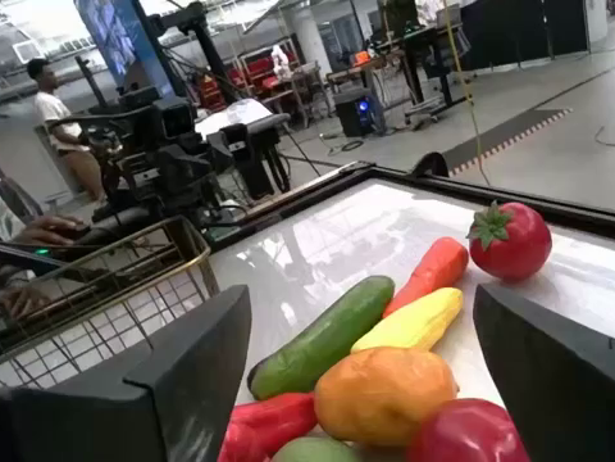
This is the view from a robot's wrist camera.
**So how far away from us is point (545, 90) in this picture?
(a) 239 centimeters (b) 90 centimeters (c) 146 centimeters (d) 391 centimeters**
(d) 391 centimeters

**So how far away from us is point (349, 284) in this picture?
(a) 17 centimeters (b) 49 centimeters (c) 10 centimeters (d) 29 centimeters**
(b) 49 centimeters

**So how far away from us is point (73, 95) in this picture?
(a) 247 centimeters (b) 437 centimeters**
(b) 437 centimeters

